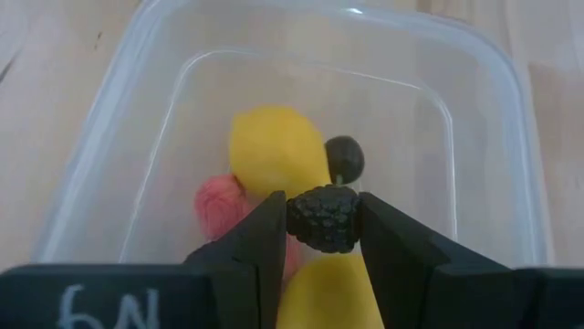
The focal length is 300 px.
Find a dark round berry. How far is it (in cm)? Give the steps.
Pixel: (345, 157)
Opposite edges: (340, 135), (350, 182)
Span in pixels = √((350 − 340)² + (182 − 135)²) = 48 px
Physical span ≈ 2.4 cm
Distance = focal length × physical span / span in pixels = 300 × 2.4 / 48 = 15.0 cm
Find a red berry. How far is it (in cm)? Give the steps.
Pixel: (217, 203)
Opposite edges: (199, 220), (241, 186)
Span in pixels = √((241 − 199)² + (220 − 186)²) = 54 px
Physical span ≈ 2.2 cm
Distance = focal length × physical span / span in pixels = 300 × 2.2 / 54 = 12.2 cm
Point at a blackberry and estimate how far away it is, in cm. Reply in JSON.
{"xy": [321, 217], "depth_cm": 9.6}
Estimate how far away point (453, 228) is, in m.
0.179
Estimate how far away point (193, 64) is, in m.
0.188
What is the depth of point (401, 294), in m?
0.072
